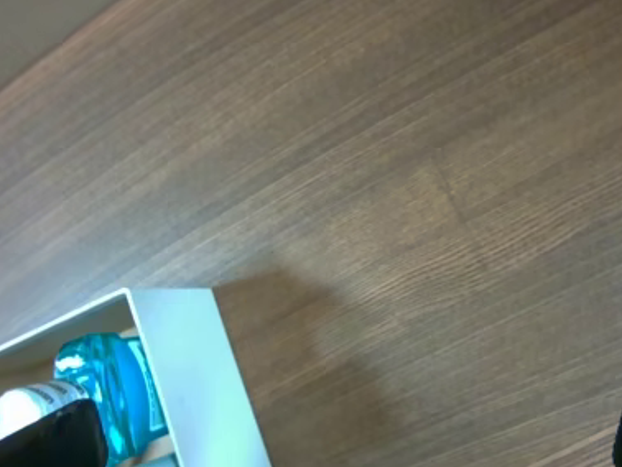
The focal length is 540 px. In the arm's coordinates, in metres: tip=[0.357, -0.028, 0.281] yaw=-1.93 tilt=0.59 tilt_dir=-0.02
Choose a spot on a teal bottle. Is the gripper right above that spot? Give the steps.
Teal bottle: at (102, 364)
Going straight down, the gripper lands at: (467, 332)
Offset right in the image ≈ -0.198 m
Offset up in the image ≈ -0.015 m
Image right, in the arm's axes = (cos(yaw), sin(yaw)) = (cos(-1.93), sin(-1.93)) = (-0.352, -0.936)
Image up, in the arm's axes = (-sin(yaw), cos(yaw)) = (0.936, -0.352)
Move = offset right · image right + offset up · image up = -0.198 · (-0.352, -0.936) + (-0.015) · (0.936, -0.352) = (0.056, 0.191) m
Goal = tip + move = (0.357, -0.028) + (0.056, 0.191) = (0.413, 0.163) m
Length of the move = √(0.056² + 0.191²) = 0.199 m
Lined up (within 0.02 m)? 0.199 ≥ 0.02, so no
